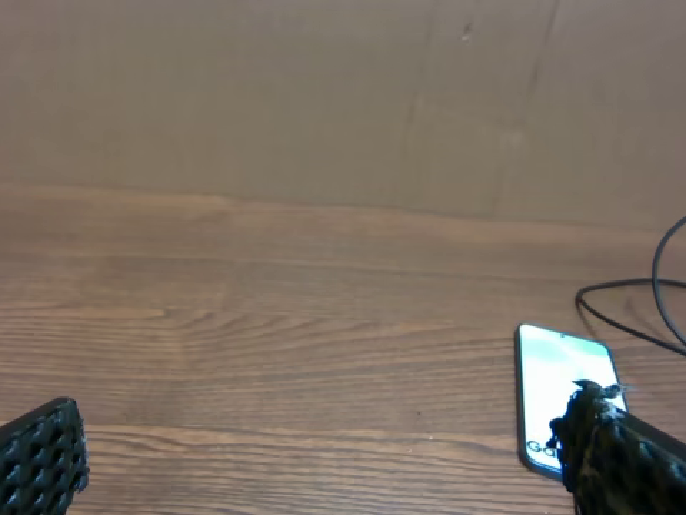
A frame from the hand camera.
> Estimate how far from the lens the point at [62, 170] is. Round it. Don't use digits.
twenty-two inches
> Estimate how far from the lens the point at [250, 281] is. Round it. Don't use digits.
seventeen inches
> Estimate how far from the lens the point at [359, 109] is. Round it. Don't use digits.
twenty-three inches
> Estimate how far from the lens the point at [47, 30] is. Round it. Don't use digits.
nineteen inches
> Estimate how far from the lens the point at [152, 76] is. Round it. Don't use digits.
twenty-one inches
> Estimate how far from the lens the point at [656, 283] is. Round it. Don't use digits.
twenty-one inches
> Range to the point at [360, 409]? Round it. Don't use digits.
thirteen inches
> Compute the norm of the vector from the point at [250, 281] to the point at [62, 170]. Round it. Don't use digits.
thirteen inches
